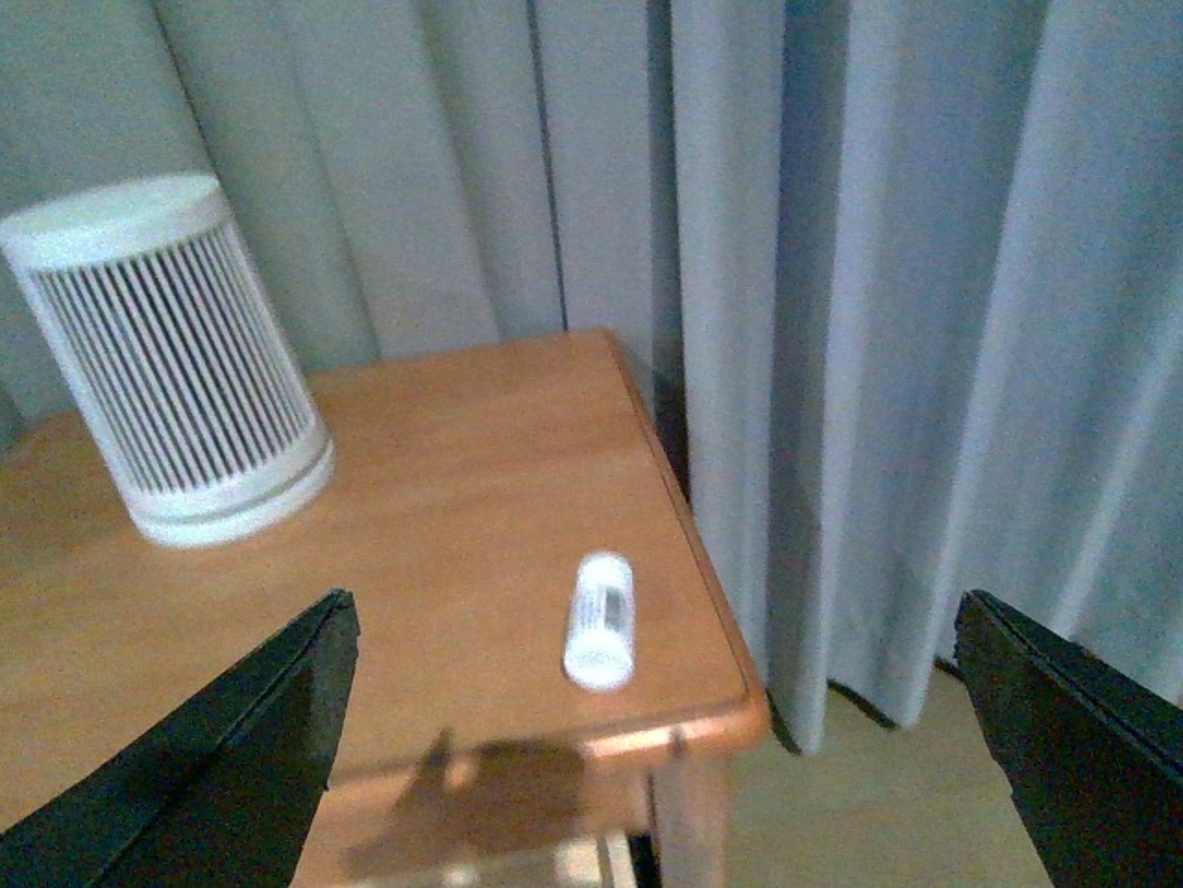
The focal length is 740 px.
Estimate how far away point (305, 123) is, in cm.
53.8
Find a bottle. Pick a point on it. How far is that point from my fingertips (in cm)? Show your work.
Where the fingertips would meet: at (649, 618), depth ≈ 10.0 cm
Bottle: at (599, 618), depth ≈ 32.3 cm
Forward = object depth - fingertip depth = 32.3 - 10.0 = 22.3 cm
Right of the fingertips ≈ -0.4 cm
Down from the fingertips ≈ 5.0 cm
Distance = sqrt(forward^2 + right^2 + down^2) = sqrt(22.3^2 + (-0.4)^2 + 5.0^2) = 22.9 cm
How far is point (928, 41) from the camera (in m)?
0.498
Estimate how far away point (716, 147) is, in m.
0.498
